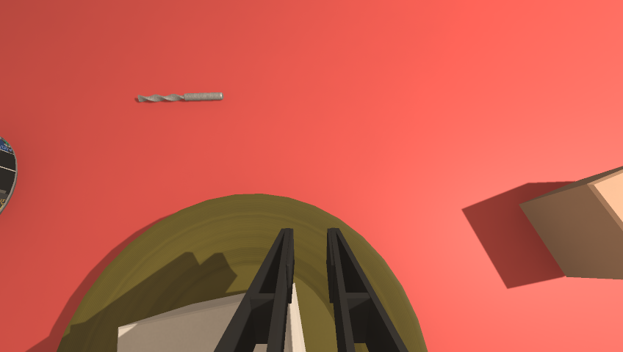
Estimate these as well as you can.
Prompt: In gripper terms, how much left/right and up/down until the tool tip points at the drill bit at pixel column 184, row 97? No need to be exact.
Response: The move is 9 centimeters left and 4 centimeters up.

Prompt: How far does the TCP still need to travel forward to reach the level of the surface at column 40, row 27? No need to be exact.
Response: 16 centimeters from the fingertips.

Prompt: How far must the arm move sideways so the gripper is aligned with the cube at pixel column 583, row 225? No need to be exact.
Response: My estimate is 13 centimeters right.

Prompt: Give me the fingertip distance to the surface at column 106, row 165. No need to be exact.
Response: That's about 16 centimeters.

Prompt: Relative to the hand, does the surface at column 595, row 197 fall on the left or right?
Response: Confirmed: right.

